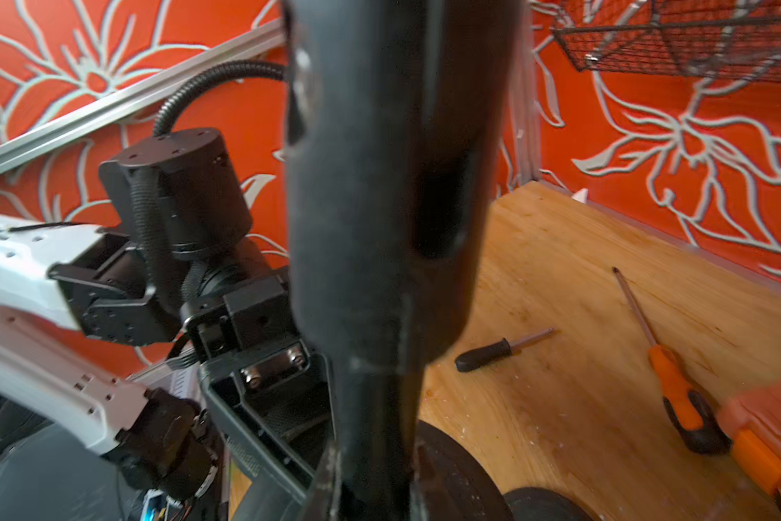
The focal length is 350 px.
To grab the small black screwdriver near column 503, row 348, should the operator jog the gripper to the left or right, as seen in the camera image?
right

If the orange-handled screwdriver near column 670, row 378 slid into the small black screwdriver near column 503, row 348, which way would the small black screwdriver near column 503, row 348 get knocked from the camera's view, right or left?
left

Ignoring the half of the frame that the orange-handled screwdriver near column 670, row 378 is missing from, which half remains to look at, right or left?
right

